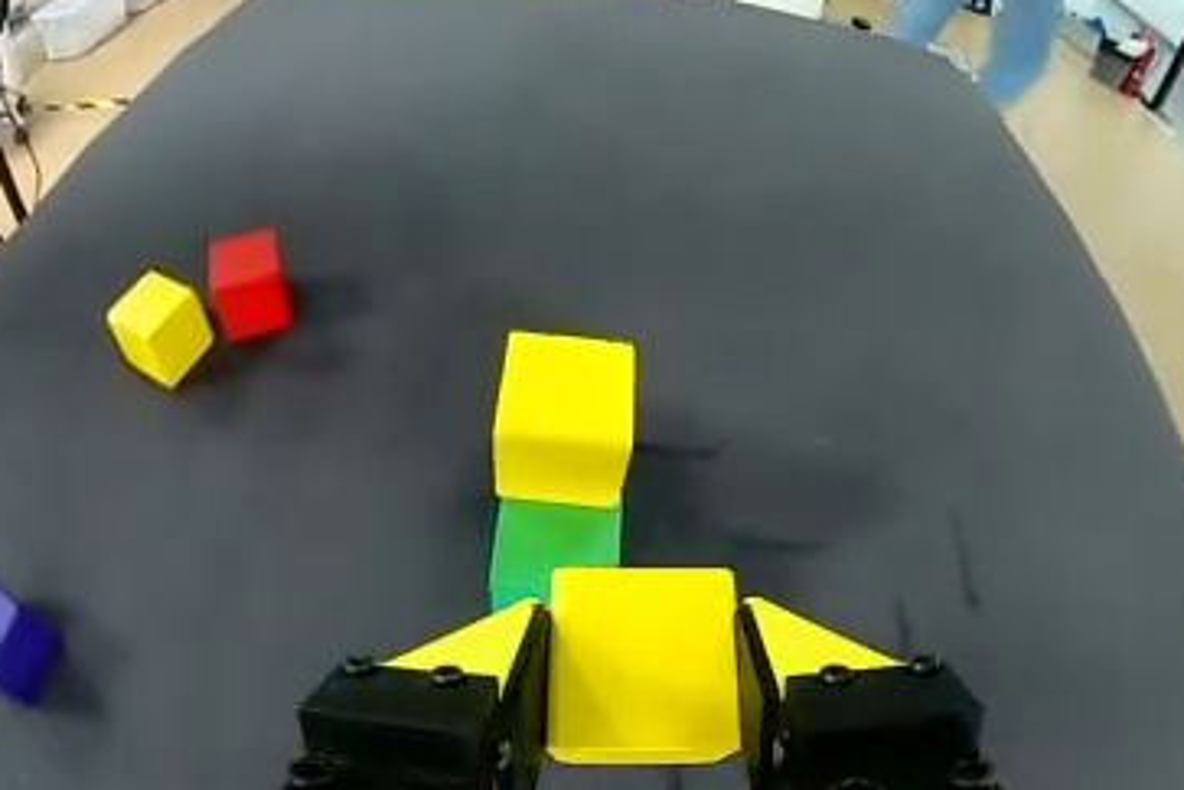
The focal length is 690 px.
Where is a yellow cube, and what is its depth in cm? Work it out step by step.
Pixel: (569, 390)
Edges: (557, 500), (572, 338)
Apparent size = √((572 − 557)² + (500 − 338)²) = 163 px
Real size ≈ 3.9 cm
Distance from the camera = focal length × real size ÷ apparent size = 690 × 3.9 ÷ 163 = 16.5 cm
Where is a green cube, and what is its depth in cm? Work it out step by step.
Pixel: (539, 537)
Edges: (494, 554), (618, 554)
Apparent size = 618 − 494 = 124 px
Real size ≈ 2.9 cm
Distance from the camera = focal length × real size ÷ apparent size = 690 × 2.9 ÷ 124 = 16.1 cm
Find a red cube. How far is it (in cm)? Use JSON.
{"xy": [249, 292], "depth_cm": 23.7}
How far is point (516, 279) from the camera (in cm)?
30.0
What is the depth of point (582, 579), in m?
0.109
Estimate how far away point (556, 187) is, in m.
0.348
